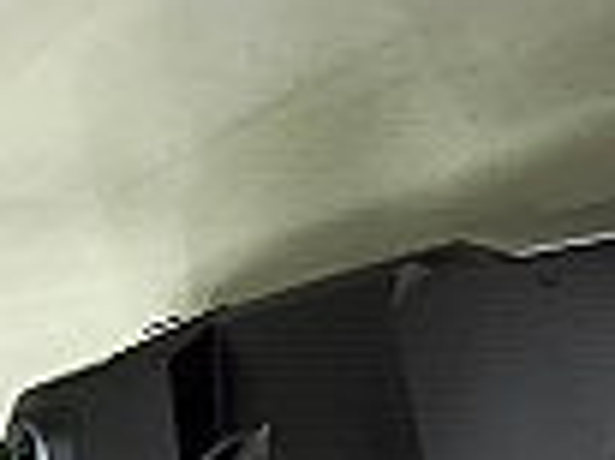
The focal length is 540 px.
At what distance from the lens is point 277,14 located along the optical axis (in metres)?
0.671

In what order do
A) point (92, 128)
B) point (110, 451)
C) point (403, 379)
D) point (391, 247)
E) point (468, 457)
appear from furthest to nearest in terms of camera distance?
point (92, 128), point (391, 247), point (110, 451), point (403, 379), point (468, 457)

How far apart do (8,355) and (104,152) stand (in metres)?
0.419

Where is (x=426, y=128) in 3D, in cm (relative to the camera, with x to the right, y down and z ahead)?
(12.9, -11.0, 57.3)

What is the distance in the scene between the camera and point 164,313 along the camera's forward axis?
787mm

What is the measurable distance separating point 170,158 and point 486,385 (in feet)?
1.968

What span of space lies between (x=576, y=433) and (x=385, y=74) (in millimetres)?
444

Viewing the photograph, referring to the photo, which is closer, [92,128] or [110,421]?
[110,421]

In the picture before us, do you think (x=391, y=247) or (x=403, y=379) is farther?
(x=391, y=247)

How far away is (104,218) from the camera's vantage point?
0.847 metres

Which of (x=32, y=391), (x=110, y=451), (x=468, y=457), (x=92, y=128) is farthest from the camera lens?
(x=92, y=128)

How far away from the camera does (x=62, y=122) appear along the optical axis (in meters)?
0.895

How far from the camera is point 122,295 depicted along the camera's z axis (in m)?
0.831

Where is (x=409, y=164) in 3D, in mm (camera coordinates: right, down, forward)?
(112, -72, 585)

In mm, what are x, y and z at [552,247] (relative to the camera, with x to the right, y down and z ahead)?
(122, 9, 259)

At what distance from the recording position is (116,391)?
44.4 cm

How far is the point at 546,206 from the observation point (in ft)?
1.682

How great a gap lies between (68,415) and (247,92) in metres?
0.419

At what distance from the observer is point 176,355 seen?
1.387ft

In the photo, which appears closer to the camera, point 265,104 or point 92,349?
point 265,104

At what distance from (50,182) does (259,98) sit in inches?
16.90

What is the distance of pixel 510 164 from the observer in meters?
0.528

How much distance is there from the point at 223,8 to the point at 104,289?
1.475 ft
